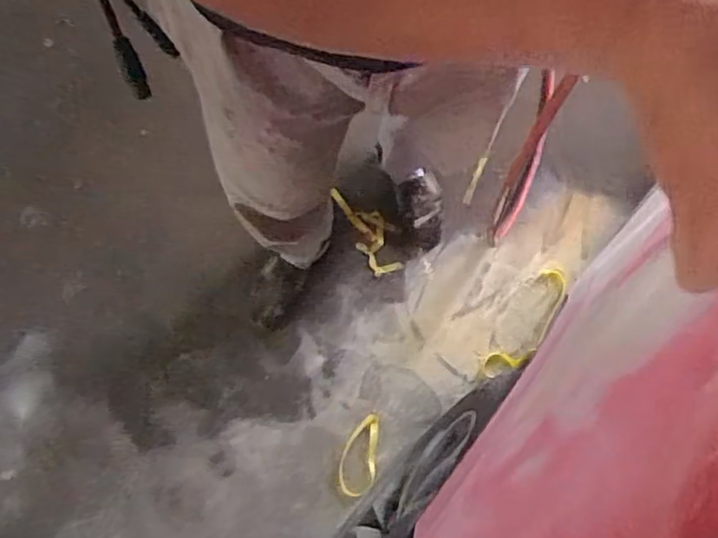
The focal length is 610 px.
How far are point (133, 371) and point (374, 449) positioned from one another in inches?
20.60

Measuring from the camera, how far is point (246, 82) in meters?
0.556

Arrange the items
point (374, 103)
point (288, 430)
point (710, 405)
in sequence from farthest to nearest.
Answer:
point (288, 430) > point (374, 103) > point (710, 405)

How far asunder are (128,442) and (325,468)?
0.389m

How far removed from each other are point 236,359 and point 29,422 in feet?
1.558

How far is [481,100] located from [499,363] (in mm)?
703

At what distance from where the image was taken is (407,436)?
1.280 metres

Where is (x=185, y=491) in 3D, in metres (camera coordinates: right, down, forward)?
(-0.346, 0.449, 1.297)

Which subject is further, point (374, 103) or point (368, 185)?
point (368, 185)

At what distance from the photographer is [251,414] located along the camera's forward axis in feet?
4.282

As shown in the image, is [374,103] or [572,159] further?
[572,159]

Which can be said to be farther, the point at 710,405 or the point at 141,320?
the point at 141,320

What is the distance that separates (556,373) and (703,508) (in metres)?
0.209

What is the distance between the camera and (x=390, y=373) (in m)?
1.304

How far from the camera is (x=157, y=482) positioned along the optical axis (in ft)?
4.195

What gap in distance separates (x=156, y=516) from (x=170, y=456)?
11.1 cm

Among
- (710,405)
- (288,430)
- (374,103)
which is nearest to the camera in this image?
(710,405)

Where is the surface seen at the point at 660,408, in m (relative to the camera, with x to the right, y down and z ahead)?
(0.172, 0.080, 0.333)

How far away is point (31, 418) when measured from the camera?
141.8 centimetres

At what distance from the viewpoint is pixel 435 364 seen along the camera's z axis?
1292 millimetres

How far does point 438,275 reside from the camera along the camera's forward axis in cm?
131.4

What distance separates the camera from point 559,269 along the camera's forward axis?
4.291ft

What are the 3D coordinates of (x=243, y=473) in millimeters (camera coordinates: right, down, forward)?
(-229, 412, 1280)
